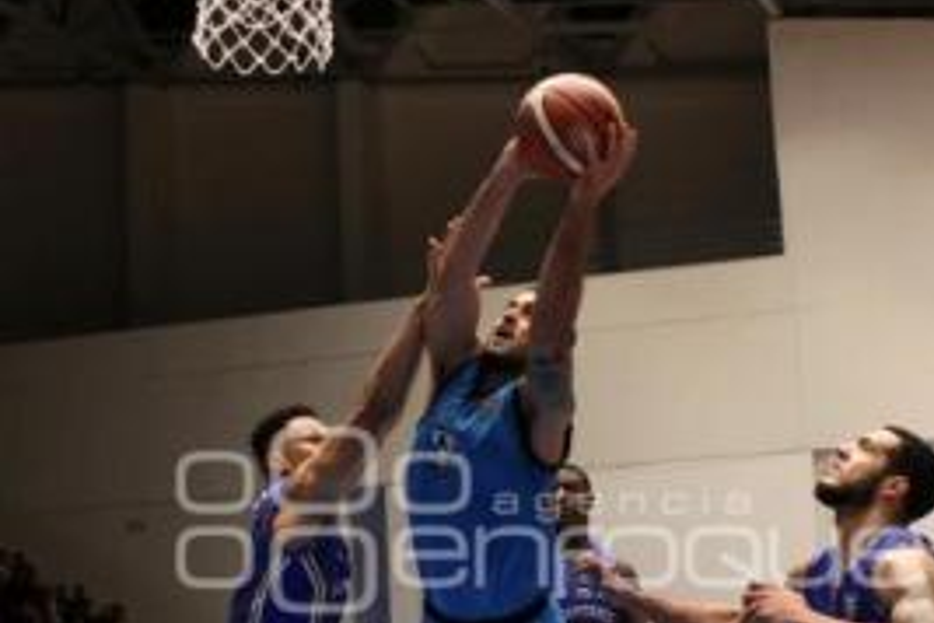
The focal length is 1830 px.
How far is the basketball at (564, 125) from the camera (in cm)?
399.0
